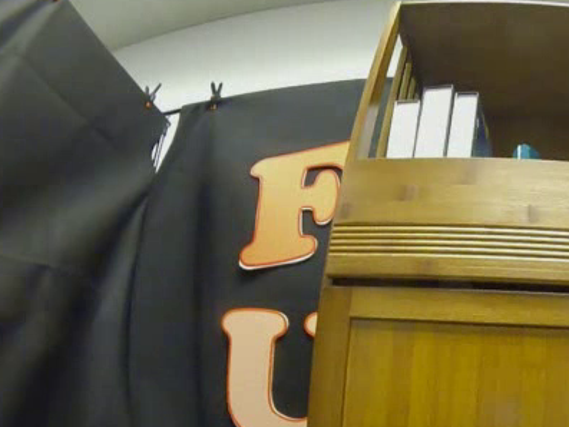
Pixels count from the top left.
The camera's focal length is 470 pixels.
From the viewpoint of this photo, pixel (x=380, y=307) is 39.4 cm away.
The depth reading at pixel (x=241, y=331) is 91.6 cm.
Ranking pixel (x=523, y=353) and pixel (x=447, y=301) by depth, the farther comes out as pixel (x=447, y=301).
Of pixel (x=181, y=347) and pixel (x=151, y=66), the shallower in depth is pixel (x=181, y=347).
